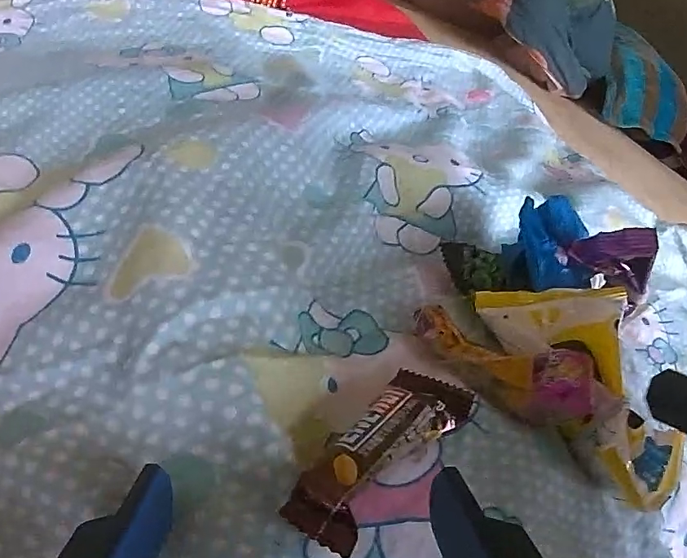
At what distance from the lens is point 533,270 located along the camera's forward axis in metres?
0.215

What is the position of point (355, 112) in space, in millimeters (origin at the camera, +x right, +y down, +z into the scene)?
(9, -110, 317)

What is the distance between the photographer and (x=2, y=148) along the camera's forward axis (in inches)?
7.34

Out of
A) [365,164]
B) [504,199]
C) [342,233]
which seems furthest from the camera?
[504,199]

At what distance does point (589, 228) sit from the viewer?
1.063ft

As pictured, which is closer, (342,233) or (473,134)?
(342,233)

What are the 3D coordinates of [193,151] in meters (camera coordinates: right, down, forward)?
(-0.060, -0.054, 0.196)

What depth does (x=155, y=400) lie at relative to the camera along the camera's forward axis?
13.3 cm

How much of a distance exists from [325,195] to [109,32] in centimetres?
23.4

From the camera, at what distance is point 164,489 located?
0.100m

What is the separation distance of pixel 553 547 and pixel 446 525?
0.224 feet

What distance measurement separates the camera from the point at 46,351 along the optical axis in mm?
131

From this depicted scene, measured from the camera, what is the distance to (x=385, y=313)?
207 mm

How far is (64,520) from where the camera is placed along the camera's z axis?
9.8 cm

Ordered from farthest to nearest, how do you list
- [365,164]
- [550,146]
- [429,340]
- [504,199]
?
[550,146] → [504,199] → [365,164] → [429,340]

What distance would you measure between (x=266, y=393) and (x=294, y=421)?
12mm

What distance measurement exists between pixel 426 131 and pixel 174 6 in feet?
0.750

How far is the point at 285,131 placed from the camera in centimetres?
23.6

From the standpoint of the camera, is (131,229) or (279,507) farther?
(131,229)

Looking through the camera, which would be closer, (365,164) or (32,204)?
(32,204)

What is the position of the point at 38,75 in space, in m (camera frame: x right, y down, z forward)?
(-0.176, -0.130, 0.242)

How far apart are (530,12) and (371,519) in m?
0.998
